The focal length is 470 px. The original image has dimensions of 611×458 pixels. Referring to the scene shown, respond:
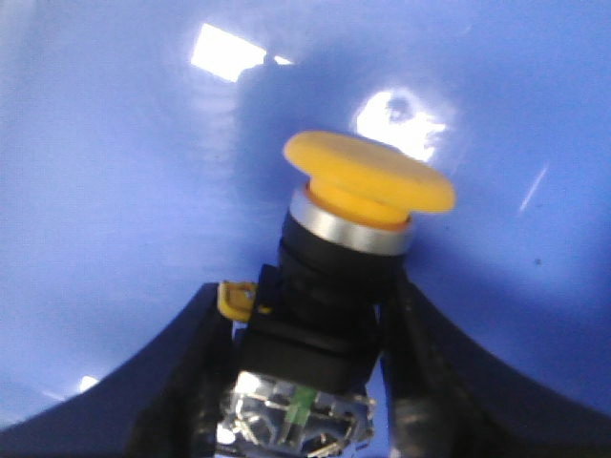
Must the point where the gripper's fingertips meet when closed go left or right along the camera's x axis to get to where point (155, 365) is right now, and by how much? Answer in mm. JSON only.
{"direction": "left", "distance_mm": 26}

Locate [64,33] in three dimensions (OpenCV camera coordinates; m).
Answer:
(-0.065, -0.047, 0.127)

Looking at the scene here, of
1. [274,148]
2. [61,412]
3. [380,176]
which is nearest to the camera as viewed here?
[61,412]

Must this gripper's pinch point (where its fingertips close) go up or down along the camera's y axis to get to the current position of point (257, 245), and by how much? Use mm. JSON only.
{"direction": "up", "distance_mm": 22}

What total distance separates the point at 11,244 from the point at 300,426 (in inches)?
4.06

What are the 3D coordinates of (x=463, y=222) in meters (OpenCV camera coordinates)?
(0.045, 0.004, 0.134)

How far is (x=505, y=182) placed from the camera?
131 mm

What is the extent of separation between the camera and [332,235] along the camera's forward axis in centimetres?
10.7

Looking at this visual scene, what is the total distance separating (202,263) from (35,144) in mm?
58

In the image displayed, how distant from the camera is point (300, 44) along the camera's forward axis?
0.410ft

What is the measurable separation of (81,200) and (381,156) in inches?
3.46

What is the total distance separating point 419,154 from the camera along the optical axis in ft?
0.427

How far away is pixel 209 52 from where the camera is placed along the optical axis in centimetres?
12.7

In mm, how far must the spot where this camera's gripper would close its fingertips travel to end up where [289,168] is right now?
48

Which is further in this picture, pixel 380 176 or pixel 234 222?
pixel 234 222

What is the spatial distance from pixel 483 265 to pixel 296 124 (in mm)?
67

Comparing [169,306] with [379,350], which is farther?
[169,306]

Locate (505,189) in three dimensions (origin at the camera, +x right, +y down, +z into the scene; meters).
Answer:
(0.055, -0.006, 0.131)

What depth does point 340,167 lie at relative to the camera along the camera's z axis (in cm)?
11.1

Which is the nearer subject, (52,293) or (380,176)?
(380,176)

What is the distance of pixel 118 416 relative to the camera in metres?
0.063

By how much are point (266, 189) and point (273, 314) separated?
0.157ft

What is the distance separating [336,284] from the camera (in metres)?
0.106

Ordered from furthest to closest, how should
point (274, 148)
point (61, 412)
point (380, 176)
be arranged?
1. point (274, 148)
2. point (380, 176)
3. point (61, 412)

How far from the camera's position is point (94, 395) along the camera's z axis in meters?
0.073

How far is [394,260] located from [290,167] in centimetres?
4.1

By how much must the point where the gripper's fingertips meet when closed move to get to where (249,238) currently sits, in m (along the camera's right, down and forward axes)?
(-0.016, -0.025, 0.023)
